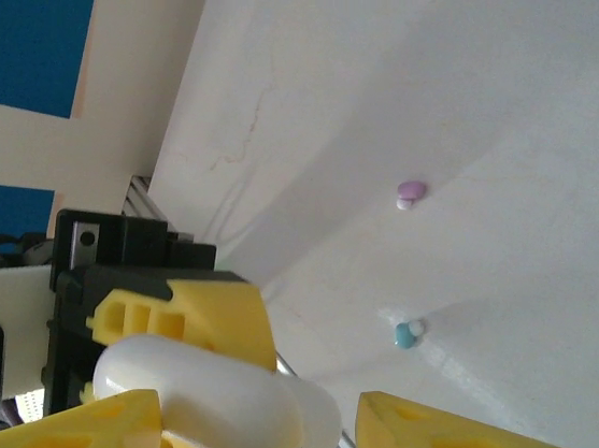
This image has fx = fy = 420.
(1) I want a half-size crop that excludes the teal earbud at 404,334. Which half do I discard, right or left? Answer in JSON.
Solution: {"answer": "right"}
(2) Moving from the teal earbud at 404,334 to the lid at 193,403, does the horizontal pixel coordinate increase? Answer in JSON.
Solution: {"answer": "no"}
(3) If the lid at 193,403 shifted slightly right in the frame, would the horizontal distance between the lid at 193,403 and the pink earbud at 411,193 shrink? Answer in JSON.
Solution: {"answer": "yes"}
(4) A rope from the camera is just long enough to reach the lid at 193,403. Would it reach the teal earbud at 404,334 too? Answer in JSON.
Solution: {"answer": "no"}
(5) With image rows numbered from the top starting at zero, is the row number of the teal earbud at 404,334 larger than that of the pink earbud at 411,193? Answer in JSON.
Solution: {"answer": "yes"}
